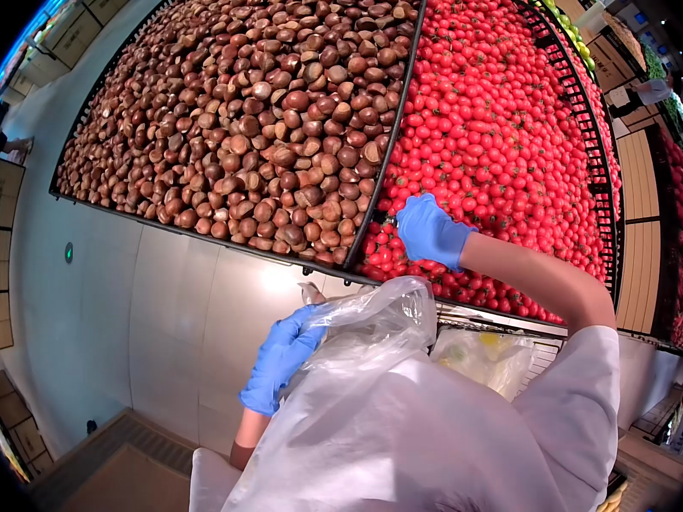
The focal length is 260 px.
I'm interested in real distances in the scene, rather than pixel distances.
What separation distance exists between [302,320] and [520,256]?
0.892ft

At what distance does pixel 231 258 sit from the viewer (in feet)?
4.55

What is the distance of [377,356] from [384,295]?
107 mm

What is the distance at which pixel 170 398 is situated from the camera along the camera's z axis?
3.908 ft

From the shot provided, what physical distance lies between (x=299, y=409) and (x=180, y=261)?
136.4 cm

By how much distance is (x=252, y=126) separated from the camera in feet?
1.15

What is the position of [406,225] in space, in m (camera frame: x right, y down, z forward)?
(0.094, -0.044, 0.372)

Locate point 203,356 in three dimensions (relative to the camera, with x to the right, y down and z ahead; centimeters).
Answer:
(-81.3, 58.0, 129.7)

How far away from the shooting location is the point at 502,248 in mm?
254

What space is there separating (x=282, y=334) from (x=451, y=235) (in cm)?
23.6

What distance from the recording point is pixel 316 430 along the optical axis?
219 mm

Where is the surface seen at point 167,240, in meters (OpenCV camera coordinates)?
(-1.020, -0.095, 1.288)

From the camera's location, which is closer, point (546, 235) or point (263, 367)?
point (263, 367)

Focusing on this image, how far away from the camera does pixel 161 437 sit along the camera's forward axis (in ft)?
3.61

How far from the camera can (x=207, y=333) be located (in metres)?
1.31

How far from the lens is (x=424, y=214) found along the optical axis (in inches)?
13.56

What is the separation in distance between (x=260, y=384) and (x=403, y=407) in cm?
16.9

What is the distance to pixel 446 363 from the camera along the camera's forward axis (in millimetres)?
695

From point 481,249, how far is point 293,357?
25.3 centimetres
